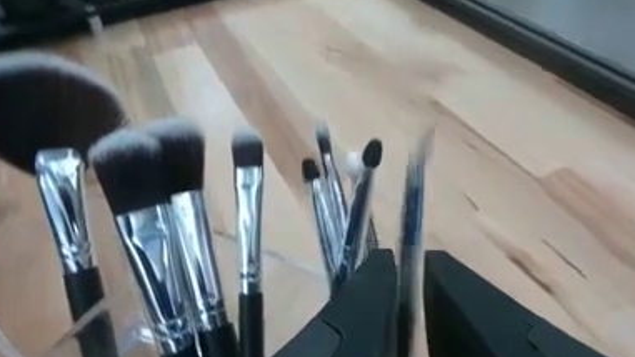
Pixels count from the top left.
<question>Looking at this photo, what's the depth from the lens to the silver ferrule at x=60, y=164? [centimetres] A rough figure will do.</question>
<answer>~20 cm.</answer>
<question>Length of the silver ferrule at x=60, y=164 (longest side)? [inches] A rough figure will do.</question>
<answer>~2 in.</answer>
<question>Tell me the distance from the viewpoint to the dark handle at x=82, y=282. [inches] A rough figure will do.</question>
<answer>~8 in.</answer>
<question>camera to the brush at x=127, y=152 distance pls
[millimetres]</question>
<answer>~172 mm.</answer>
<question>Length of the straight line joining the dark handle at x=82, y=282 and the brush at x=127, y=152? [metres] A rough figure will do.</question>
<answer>~0.06 m.</answer>
